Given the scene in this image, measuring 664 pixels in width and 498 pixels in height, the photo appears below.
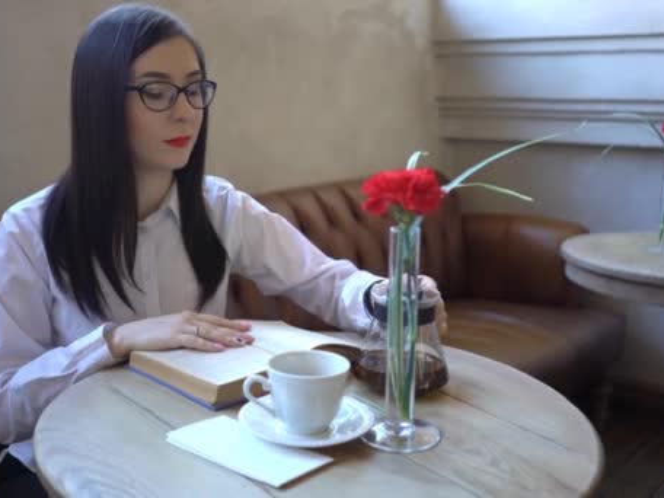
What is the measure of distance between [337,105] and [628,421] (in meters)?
1.48

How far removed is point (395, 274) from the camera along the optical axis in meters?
0.91

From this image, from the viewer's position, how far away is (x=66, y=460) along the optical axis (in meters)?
0.93

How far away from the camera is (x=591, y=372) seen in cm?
254

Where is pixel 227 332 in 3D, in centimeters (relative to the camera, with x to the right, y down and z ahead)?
(-16, 13, 123)

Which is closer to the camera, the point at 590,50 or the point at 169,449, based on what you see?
the point at 169,449

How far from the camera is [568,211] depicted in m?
3.05

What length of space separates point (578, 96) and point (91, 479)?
2432mm

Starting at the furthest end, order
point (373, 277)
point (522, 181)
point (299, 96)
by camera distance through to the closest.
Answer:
point (522, 181) > point (299, 96) > point (373, 277)

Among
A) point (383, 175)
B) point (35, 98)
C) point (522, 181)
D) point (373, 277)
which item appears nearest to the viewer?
point (383, 175)

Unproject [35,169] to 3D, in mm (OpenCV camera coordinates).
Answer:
(-711, -191, 1951)

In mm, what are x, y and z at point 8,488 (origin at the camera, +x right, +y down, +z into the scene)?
(-502, 372, 1259)

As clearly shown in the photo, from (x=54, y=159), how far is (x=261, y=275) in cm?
69

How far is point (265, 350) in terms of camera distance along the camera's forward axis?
1188mm

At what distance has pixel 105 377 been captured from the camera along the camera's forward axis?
1178 millimetres

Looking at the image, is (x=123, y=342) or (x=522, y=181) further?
(x=522, y=181)

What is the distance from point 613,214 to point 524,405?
78.8 inches

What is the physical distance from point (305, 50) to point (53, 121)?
0.96 metres

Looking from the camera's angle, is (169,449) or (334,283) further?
(334,283)

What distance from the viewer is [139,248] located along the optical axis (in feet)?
4.73

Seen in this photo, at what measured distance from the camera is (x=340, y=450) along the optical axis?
956 mm

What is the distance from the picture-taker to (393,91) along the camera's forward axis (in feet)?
10.0

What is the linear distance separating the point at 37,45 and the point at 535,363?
1519mm
